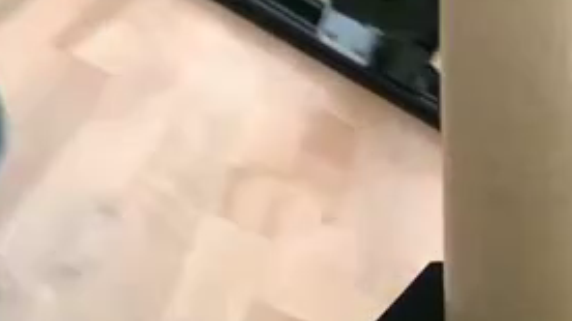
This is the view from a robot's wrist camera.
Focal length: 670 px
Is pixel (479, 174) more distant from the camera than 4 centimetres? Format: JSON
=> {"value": true}
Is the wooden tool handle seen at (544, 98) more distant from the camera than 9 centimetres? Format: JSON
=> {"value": false}
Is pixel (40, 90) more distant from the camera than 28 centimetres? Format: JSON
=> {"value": true}
